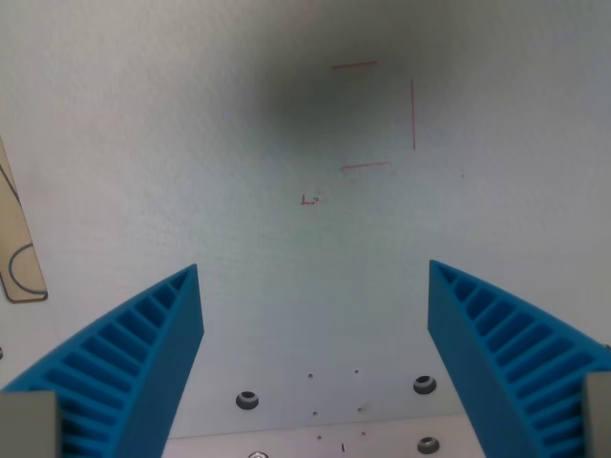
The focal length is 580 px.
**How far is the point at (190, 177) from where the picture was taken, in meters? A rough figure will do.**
Close to 0.36 m.

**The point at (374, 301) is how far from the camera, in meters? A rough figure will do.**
Maybe 0.40 m.

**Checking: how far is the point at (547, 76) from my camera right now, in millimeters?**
About 335 mm from the camera.

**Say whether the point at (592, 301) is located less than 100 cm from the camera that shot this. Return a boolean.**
True

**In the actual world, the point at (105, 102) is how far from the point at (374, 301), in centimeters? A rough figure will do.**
I'd say 21 cm.

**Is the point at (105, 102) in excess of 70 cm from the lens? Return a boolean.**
False

